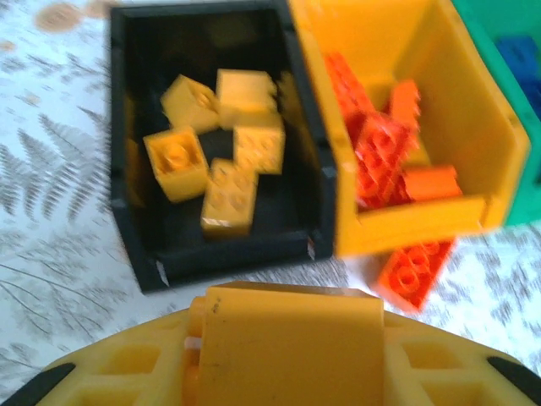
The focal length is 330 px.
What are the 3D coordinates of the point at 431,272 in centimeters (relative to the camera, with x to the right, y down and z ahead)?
(10.7, 4.7, 22.0)

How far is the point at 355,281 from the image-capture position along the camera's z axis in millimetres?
236

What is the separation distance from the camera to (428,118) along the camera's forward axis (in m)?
0.271

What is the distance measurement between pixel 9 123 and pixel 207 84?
0.531ft

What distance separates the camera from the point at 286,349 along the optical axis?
64 mm

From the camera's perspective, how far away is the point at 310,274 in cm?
23.5

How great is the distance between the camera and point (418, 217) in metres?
0.210

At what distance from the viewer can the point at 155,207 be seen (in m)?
0.215

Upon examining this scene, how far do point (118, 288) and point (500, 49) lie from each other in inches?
14.21

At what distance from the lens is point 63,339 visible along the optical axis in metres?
0.208

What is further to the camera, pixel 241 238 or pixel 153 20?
pixel 153 20

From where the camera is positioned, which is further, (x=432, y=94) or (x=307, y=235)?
(x=432, y=94)

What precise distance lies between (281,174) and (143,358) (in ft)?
0.657

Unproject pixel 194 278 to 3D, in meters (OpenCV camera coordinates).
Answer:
(-0.046, 0.044, 0.193)

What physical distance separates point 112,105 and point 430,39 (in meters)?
0.233

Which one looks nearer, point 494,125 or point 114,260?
point 494,125

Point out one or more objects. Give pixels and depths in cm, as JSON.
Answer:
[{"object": "orange bin", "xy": [406, 229], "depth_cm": 21.0}, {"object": "black bin", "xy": [136, 229], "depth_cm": 17.1}, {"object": "yellow brick", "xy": [292, 331], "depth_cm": 6.5}]

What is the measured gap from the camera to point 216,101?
26.7 centimetres
